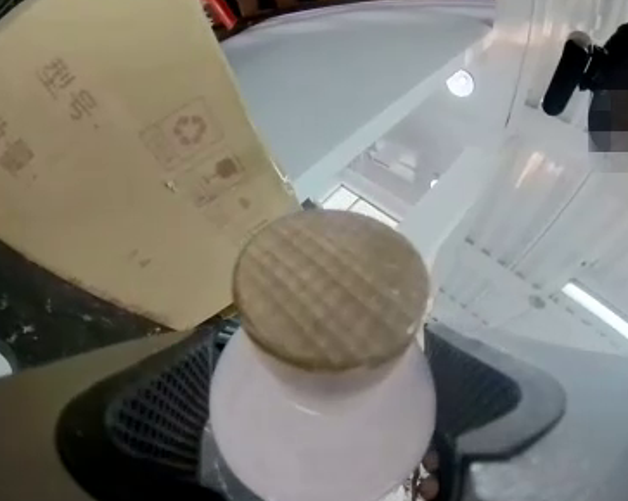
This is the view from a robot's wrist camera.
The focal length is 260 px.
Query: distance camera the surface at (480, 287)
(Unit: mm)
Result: The distance between the lens and the surface at (480, 287) is 3666 mm.
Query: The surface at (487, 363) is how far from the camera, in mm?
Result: From where the picture was taken, the surface at (487, 363) is about 75 mm away.
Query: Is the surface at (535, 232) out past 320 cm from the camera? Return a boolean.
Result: false
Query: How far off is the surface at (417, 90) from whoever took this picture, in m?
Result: The distance between the lens and the surface at (417, 90) is 0.788 m.
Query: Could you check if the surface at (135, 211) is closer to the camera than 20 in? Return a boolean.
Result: true
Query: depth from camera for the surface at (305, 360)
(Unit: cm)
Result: The surface at (305, 360) has a depth from the camera of 6.4 cm.
